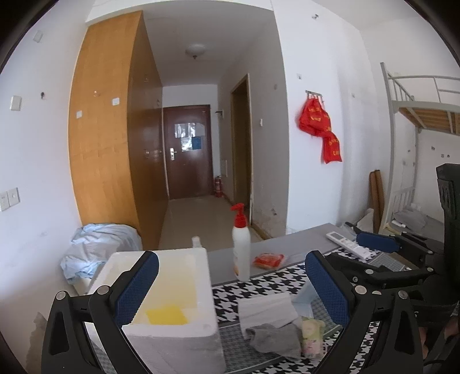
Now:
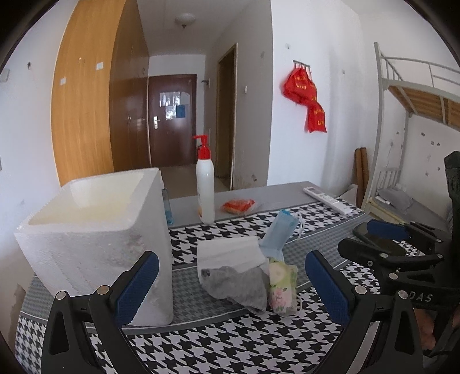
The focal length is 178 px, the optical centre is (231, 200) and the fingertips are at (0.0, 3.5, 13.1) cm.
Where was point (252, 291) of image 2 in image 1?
[290, 345]
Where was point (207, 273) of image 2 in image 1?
[252, 332]
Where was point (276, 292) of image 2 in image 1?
[308, 343]
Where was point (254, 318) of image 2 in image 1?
[289, 363]
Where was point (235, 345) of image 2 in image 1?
out of view
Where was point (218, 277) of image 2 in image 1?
[262, 336]
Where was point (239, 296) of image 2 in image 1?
[280, 350]
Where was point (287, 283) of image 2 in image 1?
[316, 336]
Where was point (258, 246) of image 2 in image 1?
[291, 303]
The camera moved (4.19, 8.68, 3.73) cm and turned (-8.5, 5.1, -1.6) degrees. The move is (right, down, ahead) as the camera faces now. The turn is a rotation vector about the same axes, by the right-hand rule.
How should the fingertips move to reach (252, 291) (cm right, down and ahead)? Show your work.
In image 1: (290, 345)
Lens distortion: too large to triangulate
Depth by eye ≈ 20.4 cm
Right of the camera ≈ 2.7 cm
Down from the camera ≈ 11.6 cm
Offset = (right, down, depth) − fingertips = (2.7, 11.6, 20.4) − (0.0, 3.5, 13.1) = (2.7, 8.1, 7.3) cm
Would the fingertips close on that exact spot? no
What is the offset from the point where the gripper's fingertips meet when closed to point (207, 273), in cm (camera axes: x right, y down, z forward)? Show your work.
In image 1: (252, 332)
Lens distortion: too large to triangulate
Depth by eye ≈ 26.0 cm
Right of the camera ≈ -3.7 cm
Down from the camera ≈ 11.4 cm
Offset = (right, down, depth) − fingertips = (-3.7, 11.4, 26.0) − (0.0, 3.5, 13.1) = (-3.7, 7.9, 12.9) cm
Would the fingertips close on that exact spot? no
